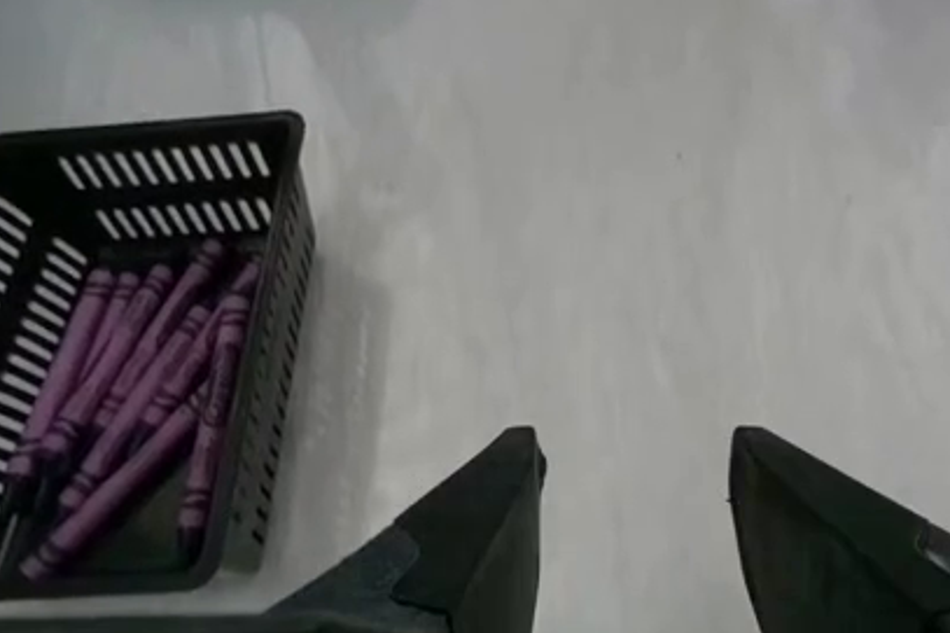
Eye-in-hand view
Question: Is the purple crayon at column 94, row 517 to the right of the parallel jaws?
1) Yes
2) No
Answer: 2) No

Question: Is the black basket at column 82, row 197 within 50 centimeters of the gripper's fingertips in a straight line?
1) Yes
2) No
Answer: 1) Yes

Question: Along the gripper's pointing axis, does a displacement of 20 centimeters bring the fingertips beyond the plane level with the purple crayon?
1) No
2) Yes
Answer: 2) Yes

